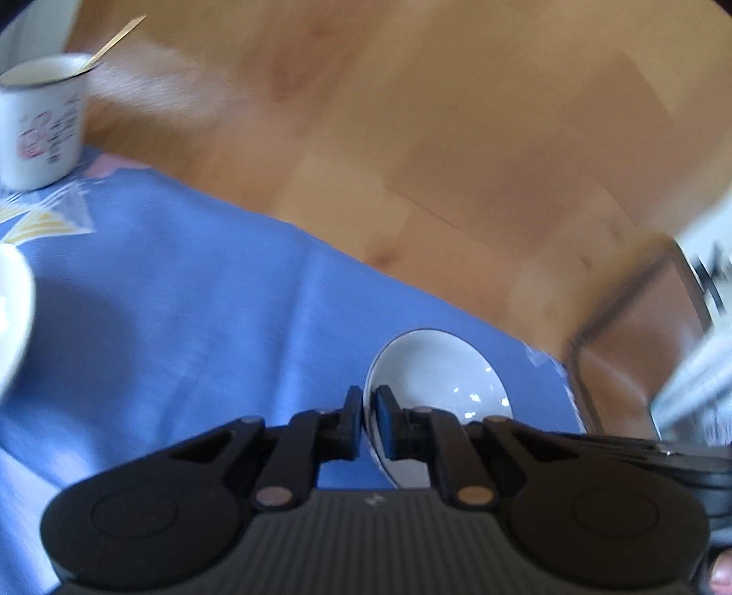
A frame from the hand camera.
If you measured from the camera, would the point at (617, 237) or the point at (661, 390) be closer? the point at (617, 237)
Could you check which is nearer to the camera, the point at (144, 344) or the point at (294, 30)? the point at (144, 344)
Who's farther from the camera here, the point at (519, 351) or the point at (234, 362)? the point at (519, 351)
